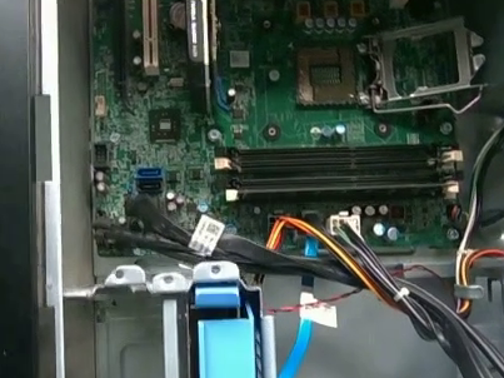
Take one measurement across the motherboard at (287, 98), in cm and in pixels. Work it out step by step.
True size ≈ 25.0 cm
Endpoints: (93, 98), (474, 98)
Apparent size = 474 - 93 = 381 px
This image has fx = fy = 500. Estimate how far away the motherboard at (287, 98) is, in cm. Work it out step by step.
Distance from the camera = focal length · true size / apparent size = 500 · 25.0 / 381 = 32.8 cm
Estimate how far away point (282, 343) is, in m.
0.347
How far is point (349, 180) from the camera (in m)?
0.326
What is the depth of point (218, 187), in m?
0.334
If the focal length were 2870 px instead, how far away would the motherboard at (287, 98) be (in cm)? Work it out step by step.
Distance from the camera = focal length · true size / apparent size = 2870 · 25.0 / 381 = 188.3 cm
